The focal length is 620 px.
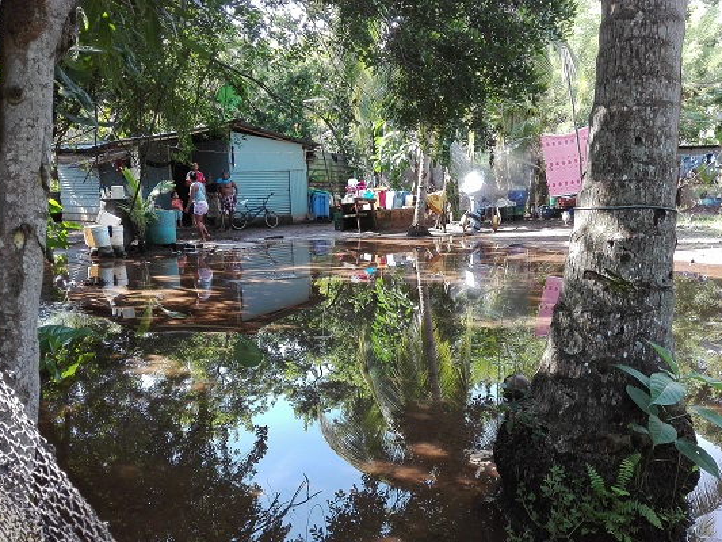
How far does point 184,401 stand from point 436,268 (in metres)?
7.13

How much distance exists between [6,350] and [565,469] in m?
2.49

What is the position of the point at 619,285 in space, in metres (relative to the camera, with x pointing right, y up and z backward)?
(1.27, -0.07, -3.06)

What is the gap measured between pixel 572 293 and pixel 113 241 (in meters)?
11.9

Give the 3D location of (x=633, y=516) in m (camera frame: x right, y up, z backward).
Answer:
(1.23, -1.11, -2.80)

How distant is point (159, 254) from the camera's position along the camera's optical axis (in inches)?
547

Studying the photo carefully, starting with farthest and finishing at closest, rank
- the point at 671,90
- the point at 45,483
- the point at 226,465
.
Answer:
the point at 226,465 → the point at 671,90 → the point at 45,483

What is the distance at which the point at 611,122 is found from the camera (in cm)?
307

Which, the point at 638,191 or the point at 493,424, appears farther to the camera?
the point at 493,424

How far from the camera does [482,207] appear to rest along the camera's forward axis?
2157 cm

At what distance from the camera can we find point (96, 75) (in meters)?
5.53

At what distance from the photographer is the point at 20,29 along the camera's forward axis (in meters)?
2.25

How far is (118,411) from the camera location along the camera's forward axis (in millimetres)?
4608

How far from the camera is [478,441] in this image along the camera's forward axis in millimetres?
4133

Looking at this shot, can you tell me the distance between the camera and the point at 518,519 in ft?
10.4

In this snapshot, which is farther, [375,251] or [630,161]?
[375,251]

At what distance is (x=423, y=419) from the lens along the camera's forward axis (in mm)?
4508

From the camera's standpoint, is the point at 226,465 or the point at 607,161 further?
the point at 226,465

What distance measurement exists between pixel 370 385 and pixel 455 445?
4.08 feet

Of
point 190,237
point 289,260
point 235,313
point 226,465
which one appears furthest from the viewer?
point 190,237

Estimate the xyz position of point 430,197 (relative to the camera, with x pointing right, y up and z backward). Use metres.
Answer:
(2.06, 2.20, -18.61)

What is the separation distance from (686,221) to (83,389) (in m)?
18.2

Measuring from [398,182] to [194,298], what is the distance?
16.2m
